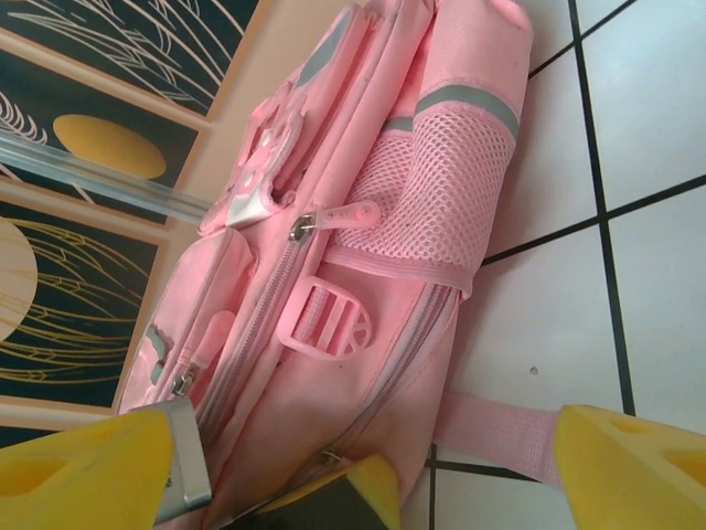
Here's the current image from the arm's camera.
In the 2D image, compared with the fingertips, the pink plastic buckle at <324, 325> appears higher.
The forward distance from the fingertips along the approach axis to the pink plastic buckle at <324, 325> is 91 mm.
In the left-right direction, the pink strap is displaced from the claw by 64 mm right.
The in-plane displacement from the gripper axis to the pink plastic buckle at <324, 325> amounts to 14 mm left and 34 mm down.
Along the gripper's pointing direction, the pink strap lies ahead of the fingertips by 68 mm.
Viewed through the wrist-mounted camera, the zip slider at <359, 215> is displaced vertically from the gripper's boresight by 9 mm up.
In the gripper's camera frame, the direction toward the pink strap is down.
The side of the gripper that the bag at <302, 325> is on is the left.
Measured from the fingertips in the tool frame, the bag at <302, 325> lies 24 mm left, 33 mm down and 90 mm forward.
